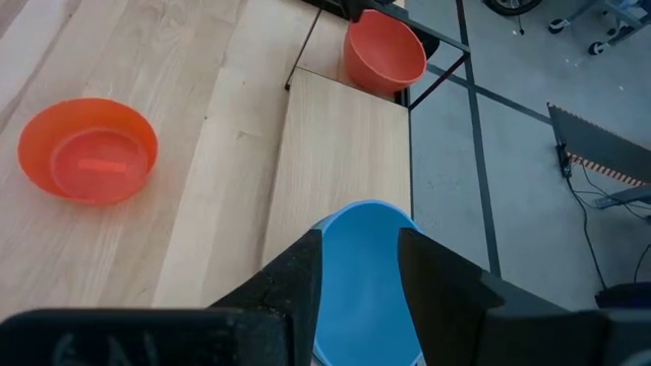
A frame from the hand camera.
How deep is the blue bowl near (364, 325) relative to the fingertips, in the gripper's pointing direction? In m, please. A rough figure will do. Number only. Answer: 0.16
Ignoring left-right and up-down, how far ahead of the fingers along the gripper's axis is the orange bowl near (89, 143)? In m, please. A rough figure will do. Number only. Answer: 0.27
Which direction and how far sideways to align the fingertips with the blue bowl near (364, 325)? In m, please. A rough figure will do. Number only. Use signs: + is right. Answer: 0.03
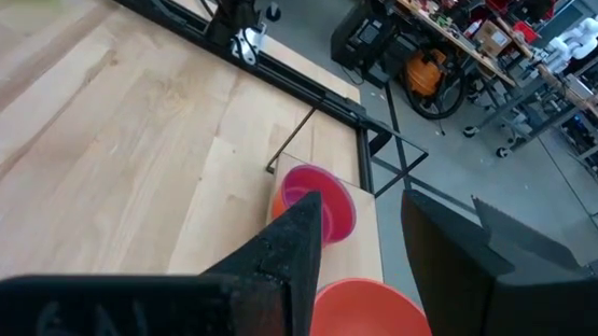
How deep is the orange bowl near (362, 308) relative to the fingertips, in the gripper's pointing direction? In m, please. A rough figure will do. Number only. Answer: 0.17
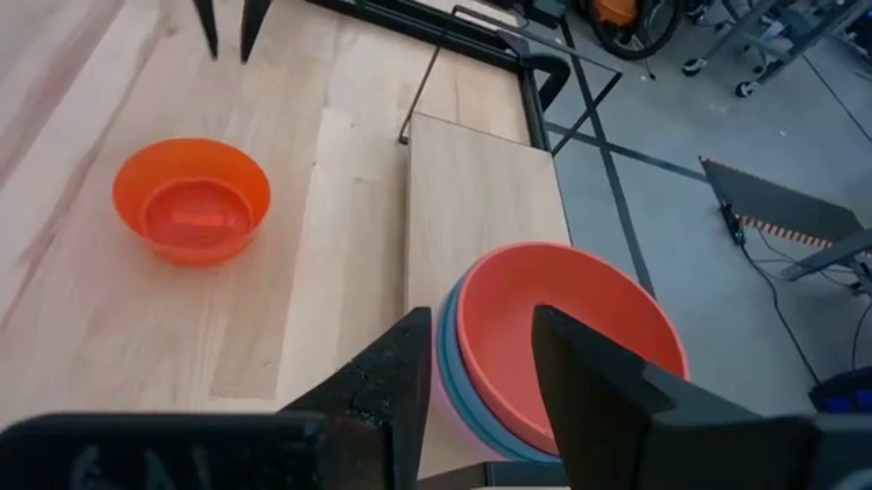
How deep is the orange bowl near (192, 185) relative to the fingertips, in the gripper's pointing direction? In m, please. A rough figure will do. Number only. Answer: 0.31
